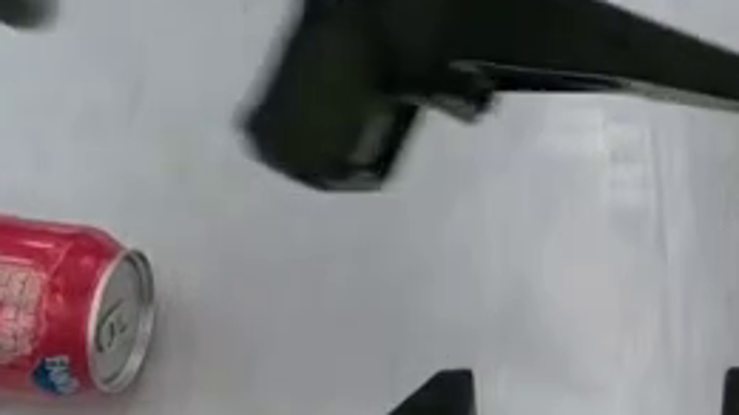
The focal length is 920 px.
- need distance the point at (265, 316) to the point at (208, 135)
[cm]
= 8.9
- what depth is the point at (265, 316) at
[cm]
= 40.0
- Tell me the distance from the camera to the point at (365, 407). [cm]
= 37.2
- Can you tell how far the point at (208, 135) is from the camera (cm)?
= 43.2
- Estimate the camera's range to the point at (541, 186). [cm]
= 41.1
- Tell me: the point at (339, 149) or the point at (618, 123), which is nearer the camera?
= point at (339, 149)
